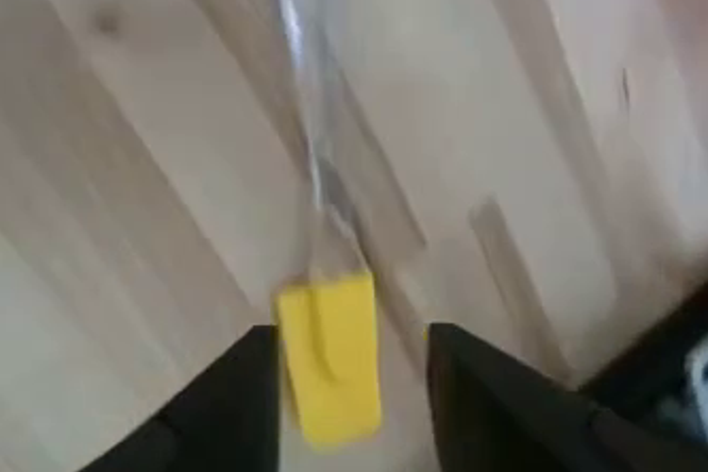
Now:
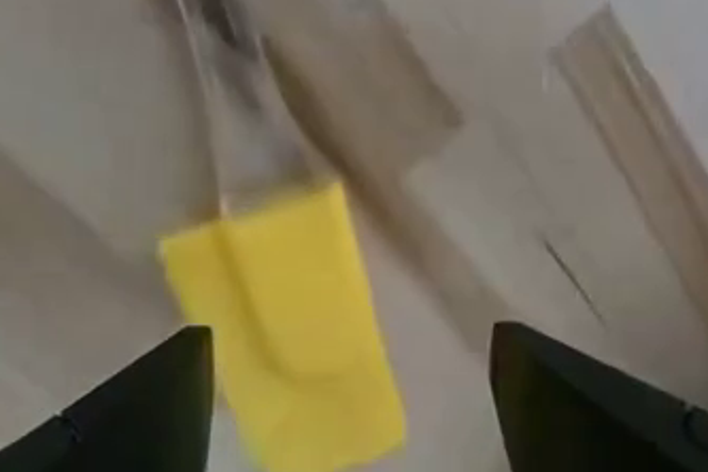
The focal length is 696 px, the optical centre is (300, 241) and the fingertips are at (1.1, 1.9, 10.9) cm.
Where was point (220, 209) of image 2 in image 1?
[308, 281]
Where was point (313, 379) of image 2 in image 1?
[342, 382]
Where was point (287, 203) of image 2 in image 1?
[345, 281]
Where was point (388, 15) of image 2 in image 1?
[400, 188]
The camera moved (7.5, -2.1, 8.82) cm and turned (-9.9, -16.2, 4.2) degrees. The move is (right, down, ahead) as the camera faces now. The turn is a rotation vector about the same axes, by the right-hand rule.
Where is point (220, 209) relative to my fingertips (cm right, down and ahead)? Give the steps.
Match in image 1: (308, 281)
Lens distortion: small
Corrected for the turn = (308, 281) rotated by (9.9, 16.2, -4.2) degrees = (510, 150)
Parallax in x = 510 − 220 = 290 px
Pixels from centre = 510 − 300 = 210 px
Depth = (focal length × move right − pixels from centre × move ahead) ÷ parallax = (696 × 7.5 − 210 × 8.82) ÷ 290 = (5220 − 1852.2) ÷ 290 = 3367.8 ÷ 290 = 11.6 cm
Right of the camera = (x − centre x) × depth ÷ focal length = (220 − 300) × 11.6 ÷ 696 = -1.3 cm
Down from the camera = (y − centre y) × depth ÷ focal length = (209 − 241) × 11.6 ÷ 696 = -0.5 cm
From the fingertips = (right, down, depth) − fingertips = (-1.3, -0.5, 11.6) − (1.1, 1.9, 10.9) = (-2.4, -2.4, 0.7) cm
Between the fingers? no
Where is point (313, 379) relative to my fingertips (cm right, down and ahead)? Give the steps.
Match in image 1: (342, 382)
Lens distortion: small
Corrected for the turn = (342, 382) rotated by (9.9, 16.2, -4.2) degrees = (552, 253)
Parallax in x = 552 − 313 = 239 px
Pixels from centre = 552 − 300 = 252 px
Depth = (focal length × move right − pixels from centre × move ahead) ÷ parallax = (696 × 7.5 − 252 × 8.82) ÷ 239 = (5220 − 2222.64) ÷ 239 = 2997.36 ÷ 239 = 12.5 cm
Right of the camera = (x − centre x) × depth ÷ focal length = (313 − 300) × 12.5 ÷ 696 = 0.2 cm
Down from the camera = (y − centre y) × depth ÷ focal length = (379 − 241) × 12.5 ÷ 696 = 2.5 cm
From the fingertips = (right, down, depth) − fingertips = (0.2, 2.5, 12.5) − (1.1, 1.9, 10.9) = (-0.9, 0.6, 1.6) cm
Between the fingers? maybe
